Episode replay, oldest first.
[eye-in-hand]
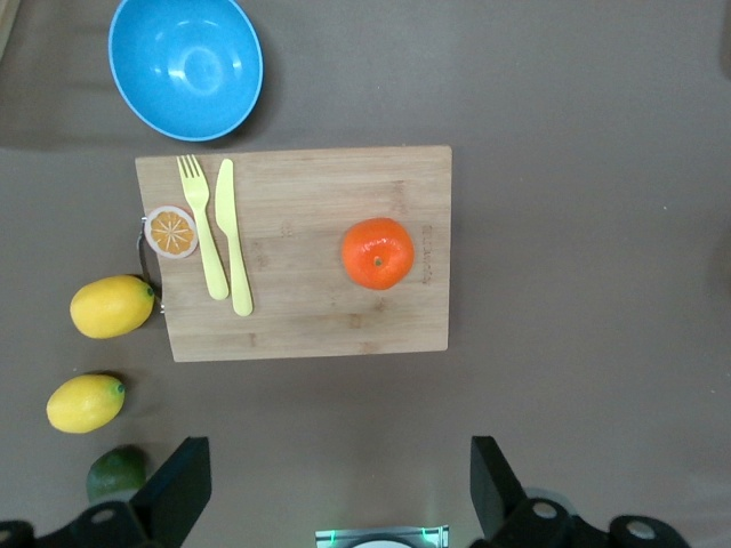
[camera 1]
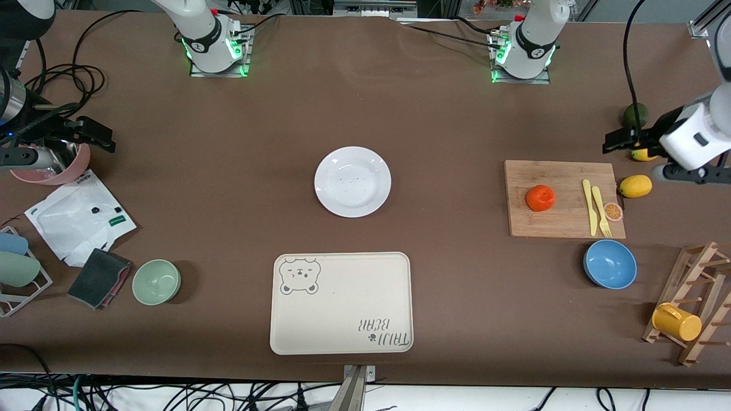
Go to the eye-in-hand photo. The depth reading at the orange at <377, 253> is 43.5 centimeters.
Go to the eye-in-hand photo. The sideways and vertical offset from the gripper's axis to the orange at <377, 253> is 1.8 centimeters to the right and 6.4 centimeters up.
